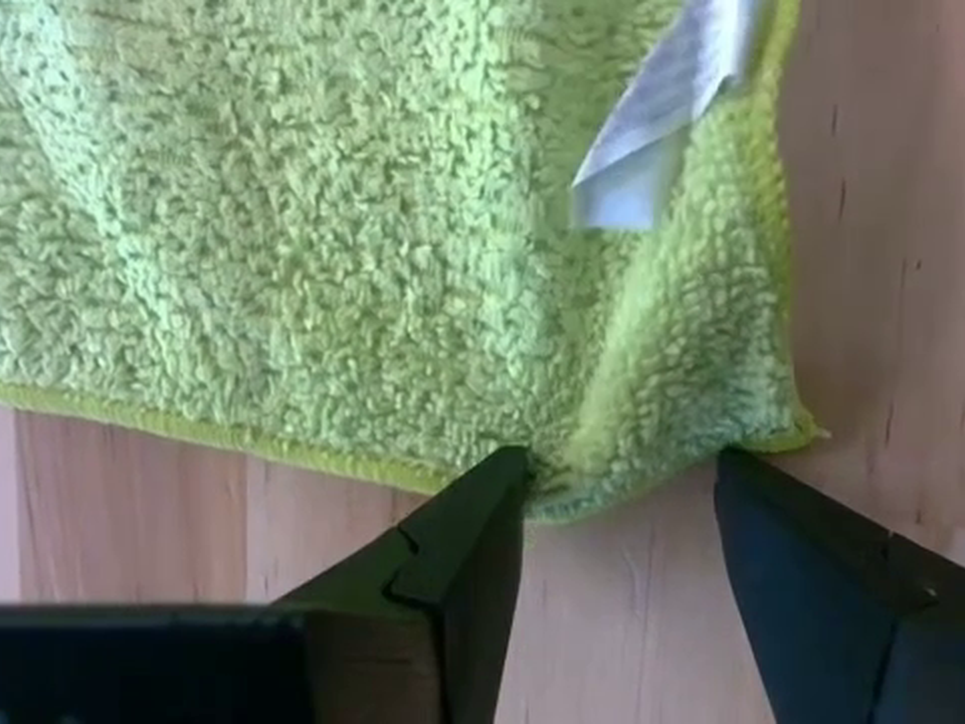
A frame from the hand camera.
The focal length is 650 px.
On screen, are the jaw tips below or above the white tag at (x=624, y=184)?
Below.

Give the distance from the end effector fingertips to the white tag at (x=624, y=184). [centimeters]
4.8 cm.

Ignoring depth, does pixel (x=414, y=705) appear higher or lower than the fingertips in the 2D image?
Lower.

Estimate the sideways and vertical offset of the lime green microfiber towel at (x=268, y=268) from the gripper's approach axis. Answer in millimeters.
59 mm left, 35 mm up.

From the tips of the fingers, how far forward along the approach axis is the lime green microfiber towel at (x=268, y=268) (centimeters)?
0.7 cm.

